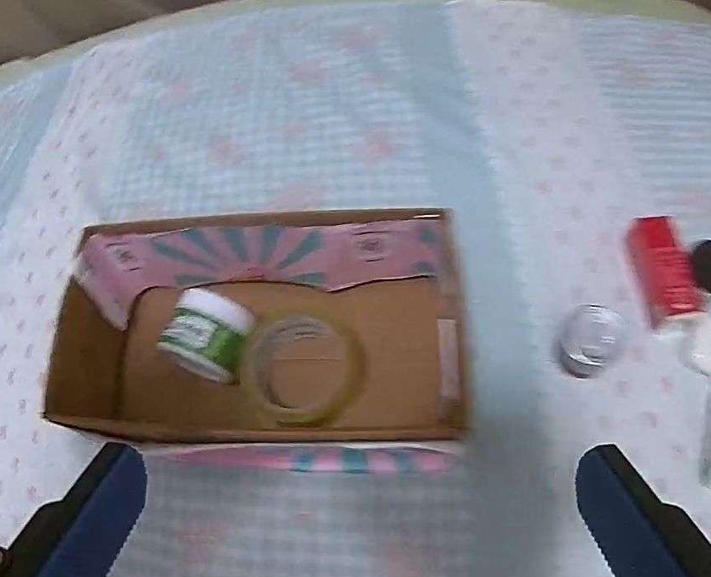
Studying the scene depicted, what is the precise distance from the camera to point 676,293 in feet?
1.277

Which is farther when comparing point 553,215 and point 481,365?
point 553,215

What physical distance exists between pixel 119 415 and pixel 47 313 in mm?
160

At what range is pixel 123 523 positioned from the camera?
0.092 metres

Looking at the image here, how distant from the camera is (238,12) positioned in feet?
2.240

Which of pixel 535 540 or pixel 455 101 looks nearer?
pixel 535 540

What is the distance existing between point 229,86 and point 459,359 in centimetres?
46.8

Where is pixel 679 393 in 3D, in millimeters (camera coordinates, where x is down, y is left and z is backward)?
(91, -289, -386)

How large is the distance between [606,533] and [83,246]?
436 millimetres

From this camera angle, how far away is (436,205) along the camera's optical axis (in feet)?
1.623

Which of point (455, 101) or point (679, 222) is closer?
point (679, 222)

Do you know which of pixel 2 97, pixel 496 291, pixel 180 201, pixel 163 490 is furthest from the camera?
pixel 2 97

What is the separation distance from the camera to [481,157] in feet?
1.691

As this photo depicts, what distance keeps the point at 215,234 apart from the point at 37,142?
0.434 metres

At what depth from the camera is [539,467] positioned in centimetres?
37.5

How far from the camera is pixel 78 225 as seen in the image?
1.747 feet

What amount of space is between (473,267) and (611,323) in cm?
13.7

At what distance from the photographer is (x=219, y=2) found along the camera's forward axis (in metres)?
0.752

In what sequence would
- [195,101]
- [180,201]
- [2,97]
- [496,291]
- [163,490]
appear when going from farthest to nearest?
[2,97] → [195,101] → [180,201] → [496,291] → [163,490]

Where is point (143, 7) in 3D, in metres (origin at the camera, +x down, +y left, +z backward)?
(-0.486, 0.365, -0.736)

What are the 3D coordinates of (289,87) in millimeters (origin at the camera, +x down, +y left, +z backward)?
(-244, 81, -589)

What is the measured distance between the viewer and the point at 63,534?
71mm

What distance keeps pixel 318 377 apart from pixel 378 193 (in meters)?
0.195
